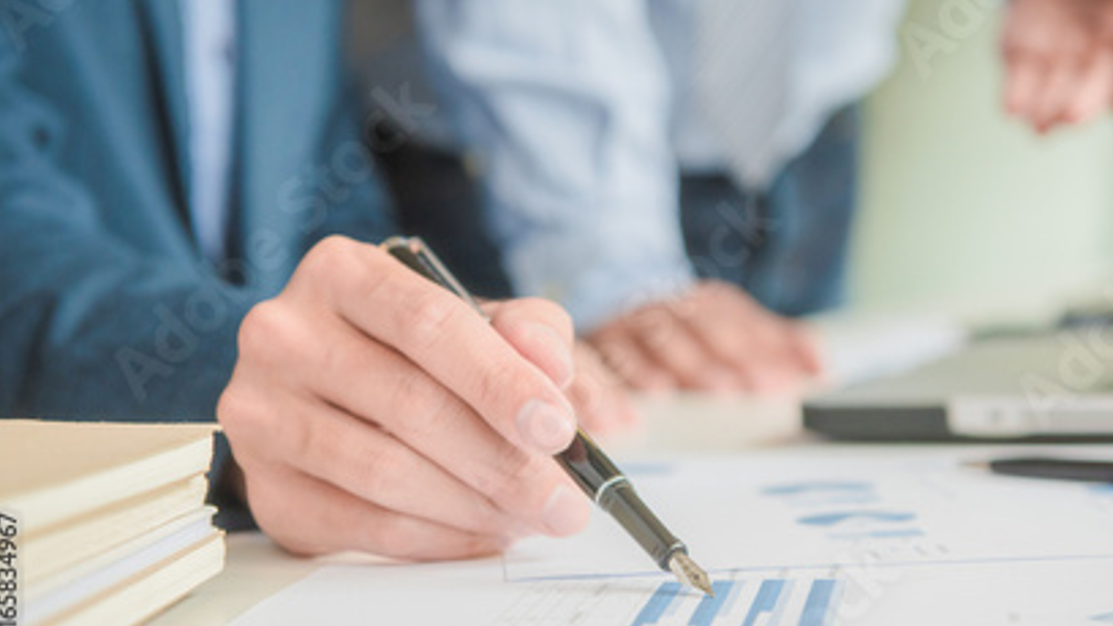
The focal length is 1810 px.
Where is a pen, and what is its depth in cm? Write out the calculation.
Pixel: (580, 450)
Endpoints: (401, 238), (708, 594)
Size in pixels = √((708 − 401)² + (594 − 238)²) = 470 px
Physical size ≈ 12.0 cm
Distance from the camera = focal length × physical size / size in pixels = 1810 × 12.0 / 470 = 46.2 cm
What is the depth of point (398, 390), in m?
0.47
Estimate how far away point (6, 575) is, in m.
0.36
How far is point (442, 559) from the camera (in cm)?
48.6
